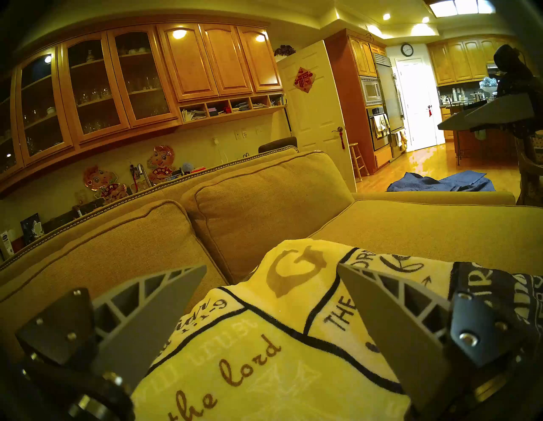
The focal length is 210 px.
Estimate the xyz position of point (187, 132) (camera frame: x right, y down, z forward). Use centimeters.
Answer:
(-85.1, -79.7, 201.9)

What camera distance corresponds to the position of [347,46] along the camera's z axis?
2814 millimetres

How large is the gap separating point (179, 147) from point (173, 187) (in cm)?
153.8

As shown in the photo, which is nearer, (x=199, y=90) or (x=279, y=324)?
(x=279, y=324)

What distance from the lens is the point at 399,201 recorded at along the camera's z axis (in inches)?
27.91

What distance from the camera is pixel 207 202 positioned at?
1.829 feet

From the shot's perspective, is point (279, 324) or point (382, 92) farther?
point (382, 92)

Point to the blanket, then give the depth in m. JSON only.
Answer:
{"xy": [265, 352], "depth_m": 0.252}

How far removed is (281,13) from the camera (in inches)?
84.98

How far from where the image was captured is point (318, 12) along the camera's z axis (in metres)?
2.450

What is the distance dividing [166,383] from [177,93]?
2.038 meters

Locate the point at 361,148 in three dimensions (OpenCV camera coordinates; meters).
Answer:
(1.506, -1.039, 3.311)

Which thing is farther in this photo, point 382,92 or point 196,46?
point 382,92

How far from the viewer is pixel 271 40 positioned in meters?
2.591

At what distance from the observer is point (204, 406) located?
0.187 m

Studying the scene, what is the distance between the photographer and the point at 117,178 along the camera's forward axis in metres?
1.676

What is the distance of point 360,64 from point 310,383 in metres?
4.003

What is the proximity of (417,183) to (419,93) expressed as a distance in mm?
3152
